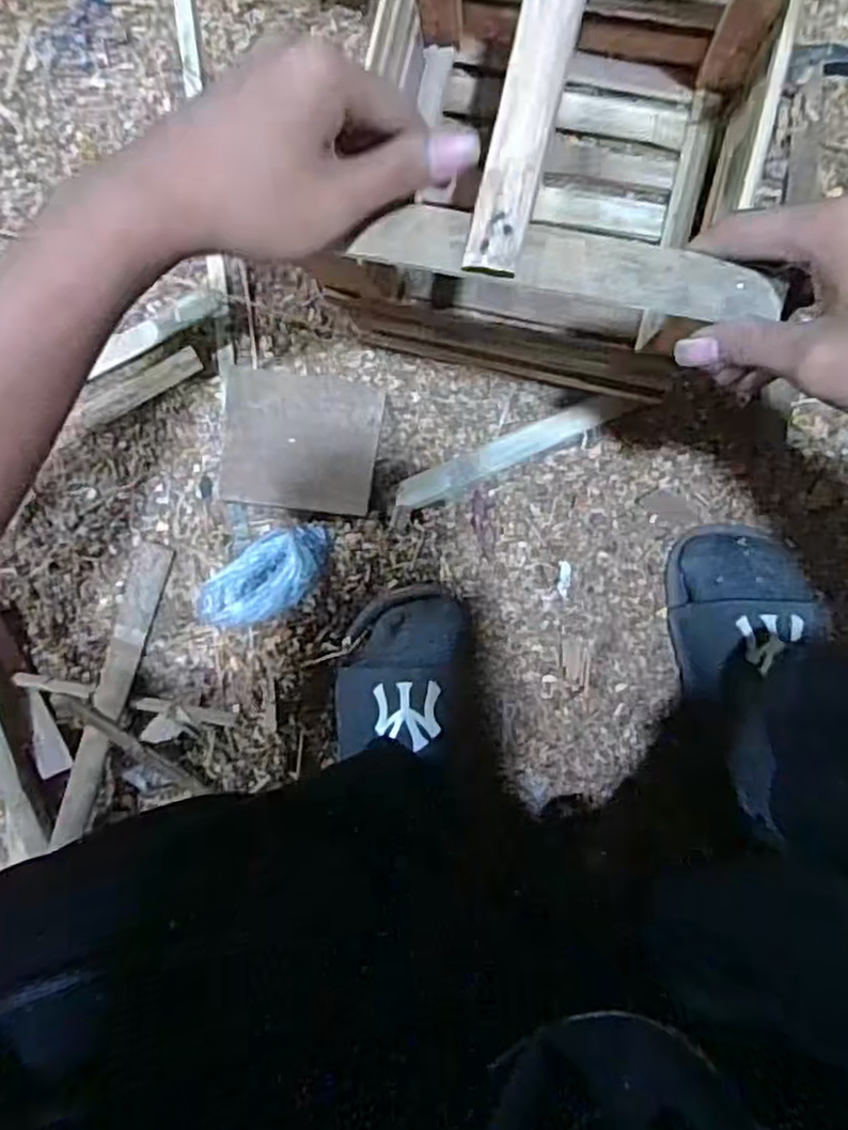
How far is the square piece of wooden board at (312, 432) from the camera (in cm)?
58.3
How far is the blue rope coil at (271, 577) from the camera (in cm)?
58.8
